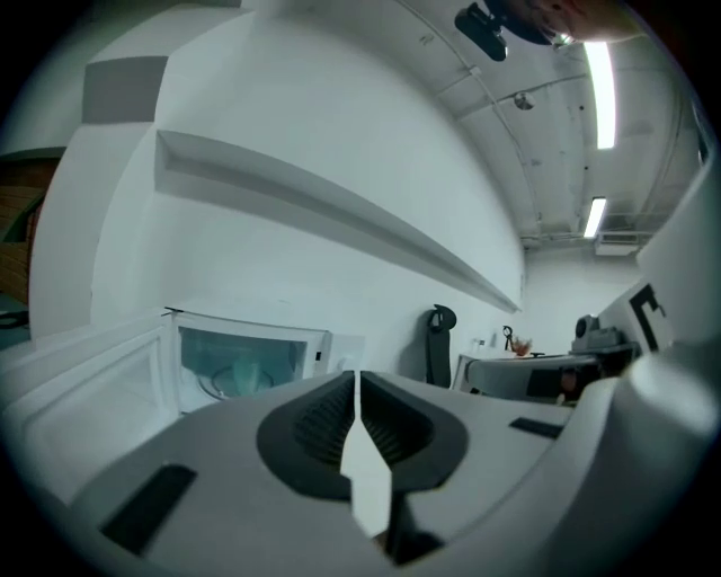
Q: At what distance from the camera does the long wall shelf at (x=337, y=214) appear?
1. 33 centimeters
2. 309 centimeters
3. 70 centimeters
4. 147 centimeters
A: 3
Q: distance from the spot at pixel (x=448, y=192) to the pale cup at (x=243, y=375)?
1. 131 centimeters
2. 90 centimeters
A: 1
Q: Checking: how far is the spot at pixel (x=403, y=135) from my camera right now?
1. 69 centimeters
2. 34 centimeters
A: 1
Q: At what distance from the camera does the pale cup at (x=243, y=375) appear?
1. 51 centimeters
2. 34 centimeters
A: 2
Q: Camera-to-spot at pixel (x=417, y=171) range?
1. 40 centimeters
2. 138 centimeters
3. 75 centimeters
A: 3
